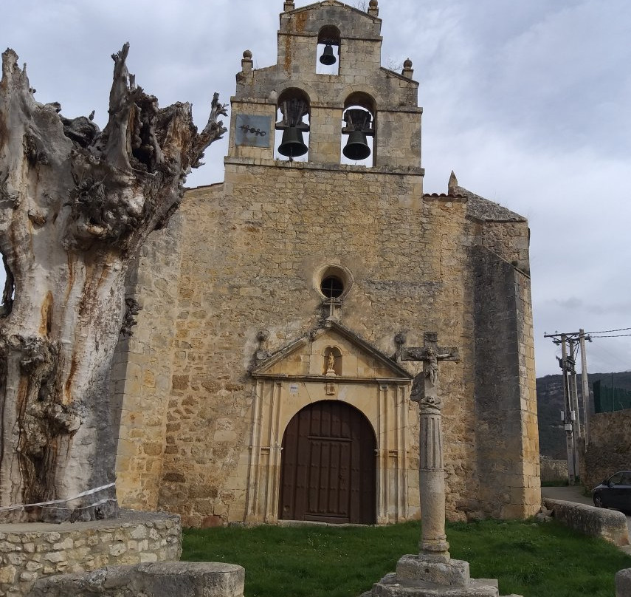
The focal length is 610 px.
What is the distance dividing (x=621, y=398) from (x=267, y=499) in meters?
15.2

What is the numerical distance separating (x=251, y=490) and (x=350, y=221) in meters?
4.69

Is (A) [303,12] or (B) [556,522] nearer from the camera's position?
(B) [556,522]

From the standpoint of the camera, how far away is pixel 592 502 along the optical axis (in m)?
13.4

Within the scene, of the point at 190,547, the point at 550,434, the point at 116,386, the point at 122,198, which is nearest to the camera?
the point at 122,198

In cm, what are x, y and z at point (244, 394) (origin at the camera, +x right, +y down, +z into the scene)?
(-110, 150, 951)

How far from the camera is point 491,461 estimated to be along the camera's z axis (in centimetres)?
940

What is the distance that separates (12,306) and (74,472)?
150 cm

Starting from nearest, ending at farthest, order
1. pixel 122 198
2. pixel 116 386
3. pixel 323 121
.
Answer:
pixel 122 198 < pixel 116 386 < pixel 323 121

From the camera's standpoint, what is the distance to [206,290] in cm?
1002

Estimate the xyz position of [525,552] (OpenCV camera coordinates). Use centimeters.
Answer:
(242, 291, 702)

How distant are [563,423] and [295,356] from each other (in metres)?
16.7

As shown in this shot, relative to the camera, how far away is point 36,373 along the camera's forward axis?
4.88 m

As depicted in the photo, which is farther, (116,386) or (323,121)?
(323,121)

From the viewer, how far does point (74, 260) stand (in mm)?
5242

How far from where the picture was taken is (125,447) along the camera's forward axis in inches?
340

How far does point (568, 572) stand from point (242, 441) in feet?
15.9

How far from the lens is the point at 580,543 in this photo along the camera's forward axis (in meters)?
7.39

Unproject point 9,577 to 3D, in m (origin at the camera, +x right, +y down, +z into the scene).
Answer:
(-2.00, 1.82, 4.00)

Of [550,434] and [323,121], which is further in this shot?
[550,434]

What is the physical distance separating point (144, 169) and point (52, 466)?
2.59 metres

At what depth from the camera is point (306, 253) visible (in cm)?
1030

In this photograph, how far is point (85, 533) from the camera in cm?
425
